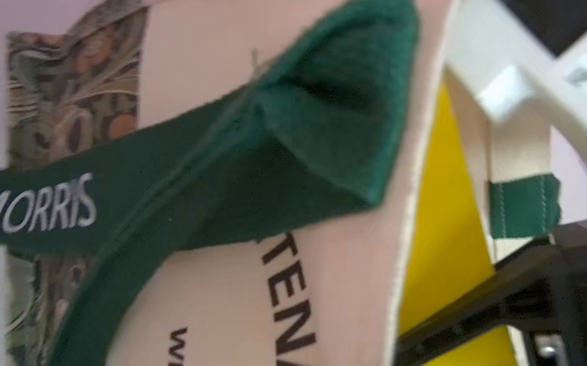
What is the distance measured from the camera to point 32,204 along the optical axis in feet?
0.695

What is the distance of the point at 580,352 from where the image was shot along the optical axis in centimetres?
9.0

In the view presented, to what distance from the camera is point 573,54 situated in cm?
10.0

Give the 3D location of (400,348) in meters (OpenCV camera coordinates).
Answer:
(0.036, 0.052, 0.132)

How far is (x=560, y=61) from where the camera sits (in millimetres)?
101

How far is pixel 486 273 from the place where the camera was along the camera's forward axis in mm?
123

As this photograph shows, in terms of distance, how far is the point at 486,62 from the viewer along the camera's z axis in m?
0.109

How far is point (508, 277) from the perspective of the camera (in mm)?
109

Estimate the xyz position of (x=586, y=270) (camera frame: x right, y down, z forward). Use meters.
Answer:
(0.071, 0.020, 0.092)

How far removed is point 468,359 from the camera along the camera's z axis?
0.414ft

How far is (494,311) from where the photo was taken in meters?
0.114
